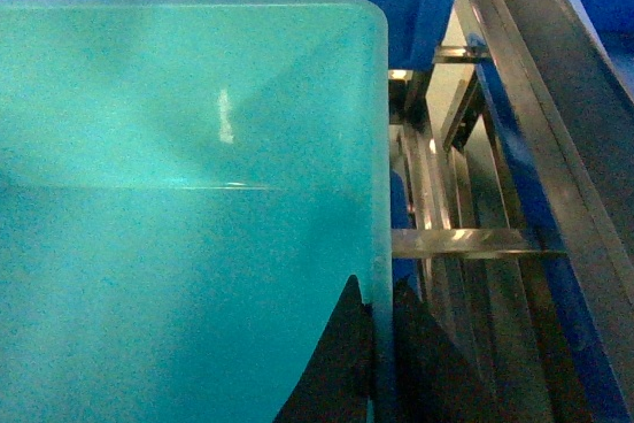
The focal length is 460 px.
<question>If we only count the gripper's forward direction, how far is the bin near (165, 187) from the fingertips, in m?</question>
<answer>0.119 m.</answer>
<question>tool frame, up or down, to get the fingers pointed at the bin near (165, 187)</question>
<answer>Down.</answer>
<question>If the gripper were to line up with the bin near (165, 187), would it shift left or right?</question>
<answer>Left.</answer>
